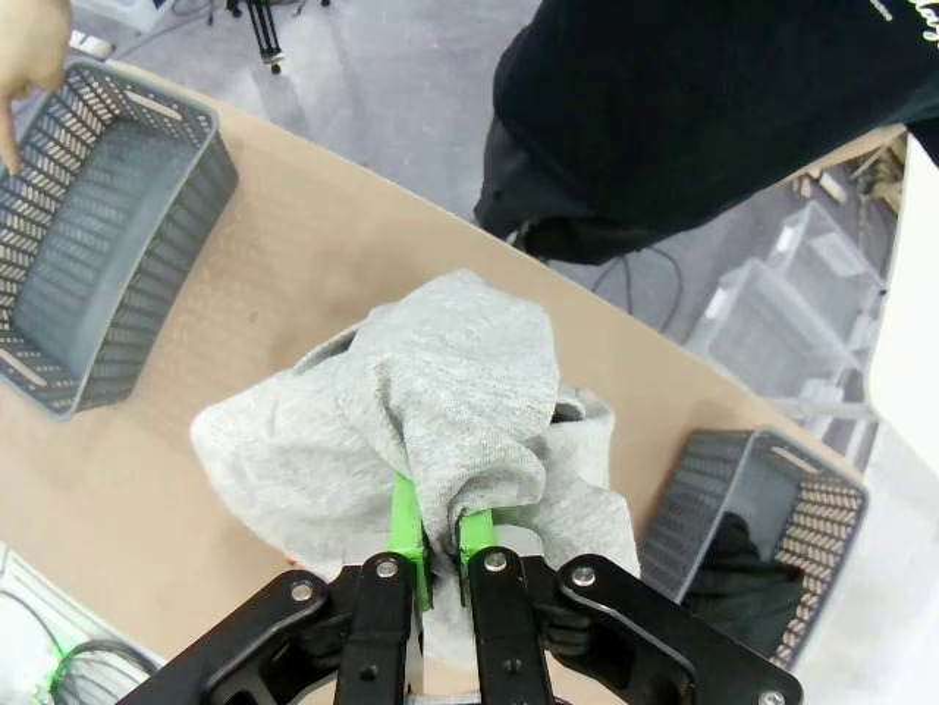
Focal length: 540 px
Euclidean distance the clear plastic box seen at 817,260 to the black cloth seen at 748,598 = 166.2 cm
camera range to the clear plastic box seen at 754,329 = 155.3 cm
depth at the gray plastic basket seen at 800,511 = 57.7 cm
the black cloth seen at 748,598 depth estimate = 44.0 cm
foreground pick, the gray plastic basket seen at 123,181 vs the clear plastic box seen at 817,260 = The gray plastic basket
